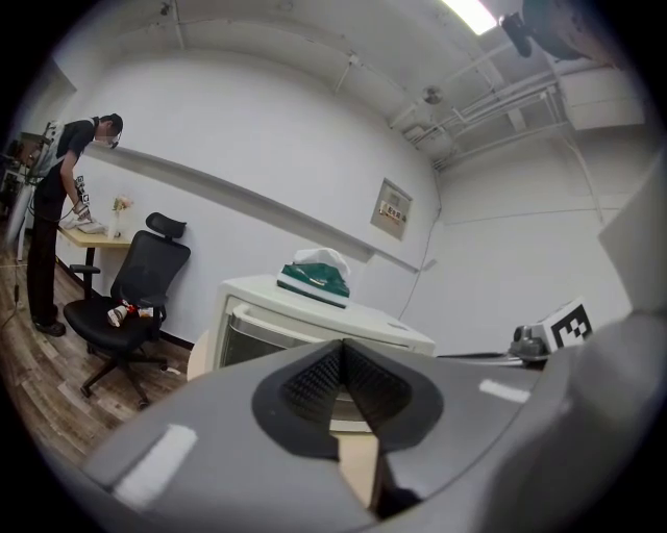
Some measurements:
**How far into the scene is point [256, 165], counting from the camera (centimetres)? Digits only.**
101.3

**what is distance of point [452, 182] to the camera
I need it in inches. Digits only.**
66.7

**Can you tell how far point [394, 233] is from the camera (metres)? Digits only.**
1.553

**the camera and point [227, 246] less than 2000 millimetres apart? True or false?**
true

